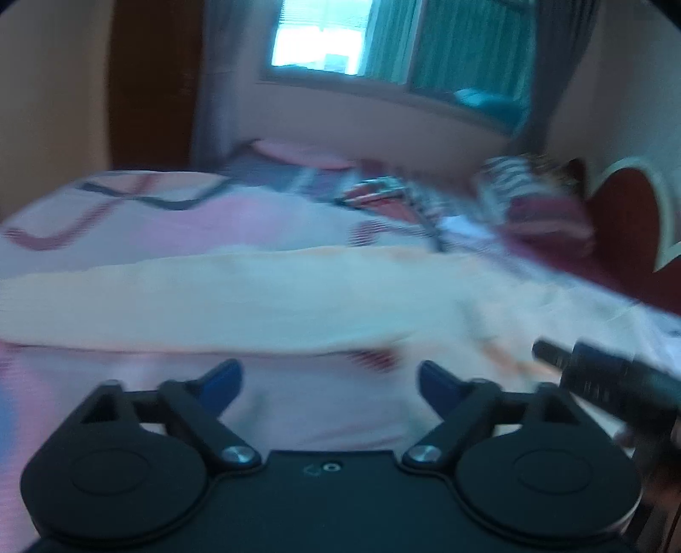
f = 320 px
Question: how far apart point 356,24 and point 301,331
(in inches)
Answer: 81 inches

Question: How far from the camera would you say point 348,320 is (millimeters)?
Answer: 258 millimeters

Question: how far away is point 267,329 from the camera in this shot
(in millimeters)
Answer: 234 millimeters

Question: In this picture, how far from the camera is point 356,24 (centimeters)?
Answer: 144 centimeters

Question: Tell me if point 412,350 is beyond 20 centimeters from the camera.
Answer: Yes

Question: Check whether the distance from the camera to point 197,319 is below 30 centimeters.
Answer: Yes

